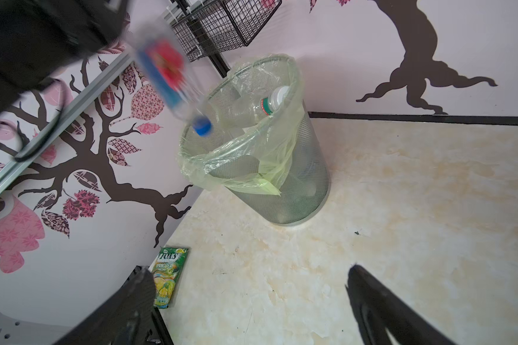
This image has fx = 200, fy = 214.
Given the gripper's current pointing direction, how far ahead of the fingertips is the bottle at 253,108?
Close to 0.442 meters.
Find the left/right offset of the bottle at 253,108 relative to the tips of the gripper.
About 0.014 meters to the right, I think.
